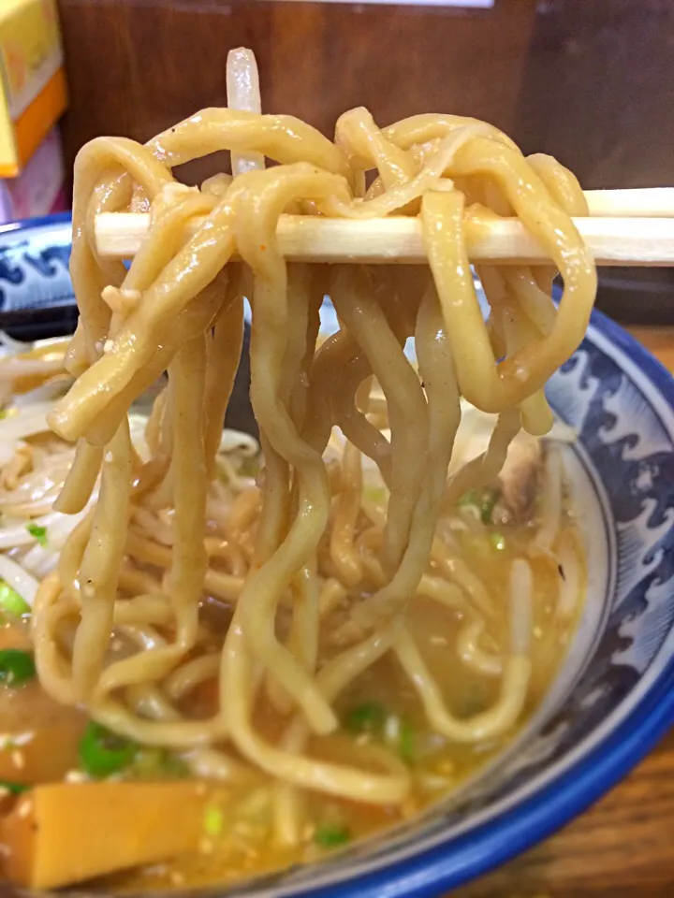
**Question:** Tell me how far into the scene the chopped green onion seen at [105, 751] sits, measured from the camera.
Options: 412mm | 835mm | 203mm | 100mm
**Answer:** 203mm

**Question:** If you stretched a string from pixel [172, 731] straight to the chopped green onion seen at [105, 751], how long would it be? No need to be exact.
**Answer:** 14mm

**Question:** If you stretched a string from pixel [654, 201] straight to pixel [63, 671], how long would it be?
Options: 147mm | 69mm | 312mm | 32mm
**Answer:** 147mm

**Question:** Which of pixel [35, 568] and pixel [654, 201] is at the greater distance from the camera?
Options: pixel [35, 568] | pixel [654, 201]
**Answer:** pixel [35, 568]

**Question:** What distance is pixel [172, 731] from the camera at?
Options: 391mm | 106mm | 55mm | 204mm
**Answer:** 204mm

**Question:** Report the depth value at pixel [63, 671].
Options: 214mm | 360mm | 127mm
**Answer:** 214mm

